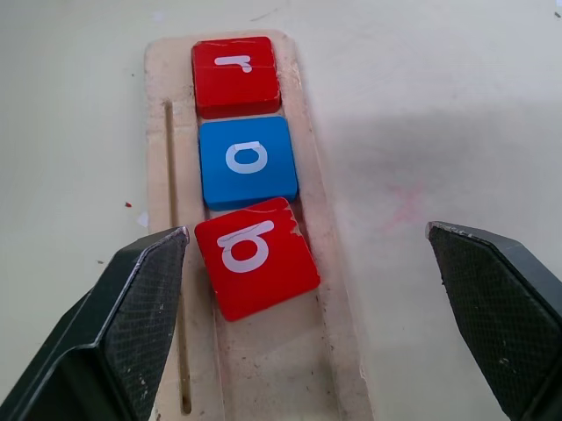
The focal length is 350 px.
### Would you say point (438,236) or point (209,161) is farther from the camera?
Point (209,161)

